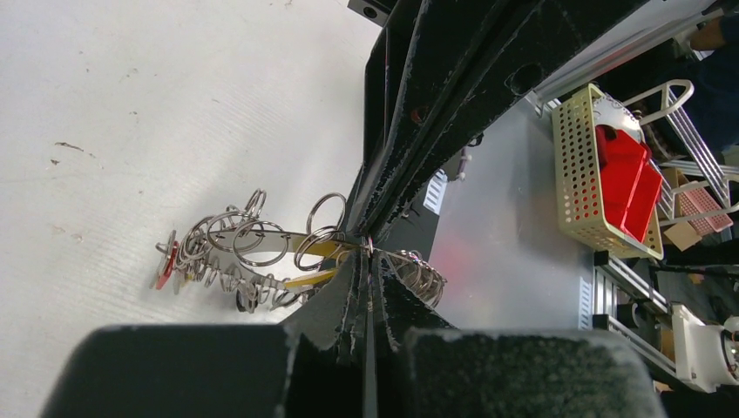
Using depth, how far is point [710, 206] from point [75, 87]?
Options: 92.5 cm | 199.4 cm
199.4 cm
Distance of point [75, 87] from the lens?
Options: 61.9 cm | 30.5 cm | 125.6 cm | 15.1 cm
30.5 cm
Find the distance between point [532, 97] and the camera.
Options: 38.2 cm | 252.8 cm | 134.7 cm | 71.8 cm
71.8 cm
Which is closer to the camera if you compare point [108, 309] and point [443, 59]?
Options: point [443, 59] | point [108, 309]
point [443, 59]
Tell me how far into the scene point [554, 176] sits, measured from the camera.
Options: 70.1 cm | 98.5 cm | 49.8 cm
70.1 cm
